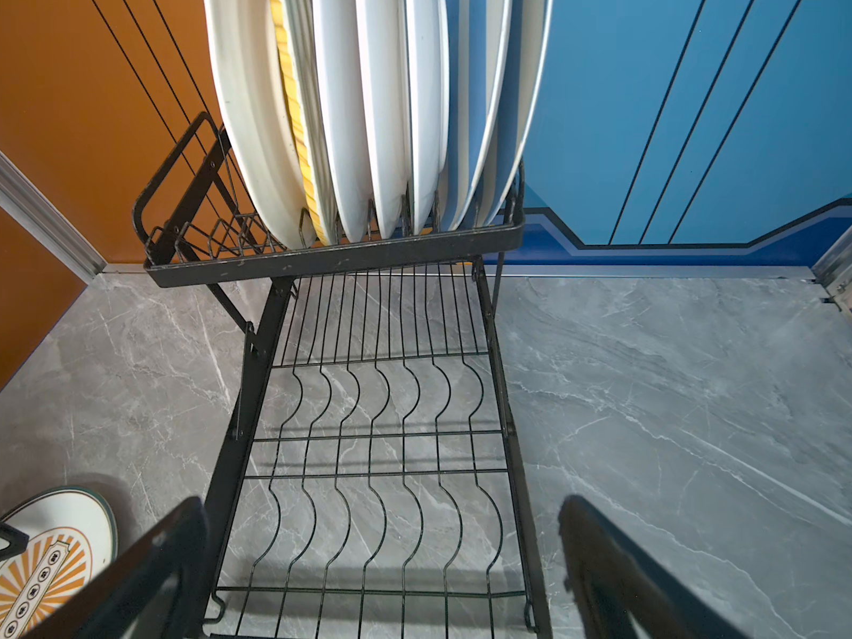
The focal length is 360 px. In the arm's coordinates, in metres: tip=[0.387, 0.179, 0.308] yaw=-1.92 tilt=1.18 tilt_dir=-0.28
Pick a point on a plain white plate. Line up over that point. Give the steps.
Plain white plate: at (392, 164)
Spot straight below the gripper: (444, 604)
Offset right in the image ≈ 0.004 m
Offset up in the image ≈ 0.171 m
Image right, in the arm's axes = (cos(yaw), sin(yaw)) = (cos(-1.92), sin(-1.92)) = (-0.342, -0.940)
Image up, in the arm's axes = (-sin(yaw), cos(yaw)) = (0.940, -0.342)
Move = offset right * image right + offset up * image up = 0.004 * (-0.342, -0.940) + 0.171 * (0.940, -0.342) = (0.159, -0.062) m
Target = tip + move = (0.387, 0.179) + (0.159, -0.062) = (0.546, 0.117) m
Distance to move = sqrt(0.159^2 + (-0.062)^2) = 0.171 m
Lined up already (within 0.02 m)? 0.171 >= 0.02, so no
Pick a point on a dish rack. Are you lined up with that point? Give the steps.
Dish rack: at (371, 517)
Spot straight below the gripper: (444, 604)
Offset right in the image ≈ -0.067 m
Offset up in the image ≈ 0.066 m
Image right, in the arm's axes = (cos(yaw), sin(yaw)) = (cos(-1.92), sin(-1.92)) = (-0.342, -0.940)
Image up, in the arm's axes = (-sin(yaw), cos(yaw)) = (0.940, -0.342)
Move = offset right * image right + offset up * image up = -0.067 * (-0.342, -0.940) + 0.066 * (0.940, -0.342) = (0.085, 0.040) m
Target = tip + move = (0.387, 0.179) + (0.085, 0.040) = (0.472, 0.219) m
Distance to move = sqrt(0.085^2 + 0.040^2) = 0.094 m
Lined up (within 0.02 m)? 0.094 >= 0.02, so no
